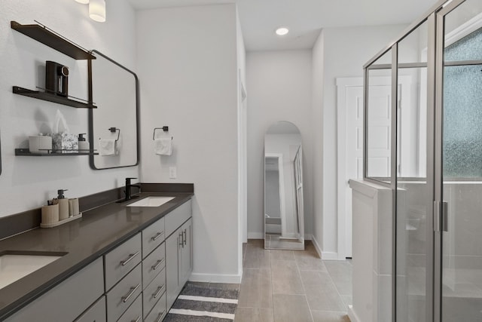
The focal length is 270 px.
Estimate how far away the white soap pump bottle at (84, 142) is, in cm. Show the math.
Edge pixels: (83, 133), (84, 152)
Real span ≈ 12.8 cm
Apparent span = sqrt((84 - 83)^2 + (152 - 133)^2) = 19 px
Depth = focal length * real span / apparent span = 270 * 12.8 / 19 = 181.9 cm
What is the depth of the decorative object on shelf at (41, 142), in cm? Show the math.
Edge pixels: (28, 144), (52, 144)
Real span ≈ 13.2 cm
Apparent span = 52 - 28 = 24 px
Depth = focal length * real span / apparent span = 270 * 13.2 / 24 = 148.5 cm
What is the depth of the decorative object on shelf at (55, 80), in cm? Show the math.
Edge pixels: (57, 62), (56, 94)
Real span ≈ 19.5 cm
Apparent span = sqrt((57 - 56)^2 + (94 - 62)^2) = 32 px
Depth = focal length * real span / apparent span = 270 * 19.5 / 32 = 164.5 cm
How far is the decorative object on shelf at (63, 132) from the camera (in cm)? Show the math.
Edge pixels: (59, 109), (61, 152)
Real span ≈ 27.3 cm
Apparent span = sqrt((61 - 59)^2 + (152 - 109)^2) = 43 px
Depth = focal length * real span / apparent span = 270 * 27.3 / 43 = 171.4 cm
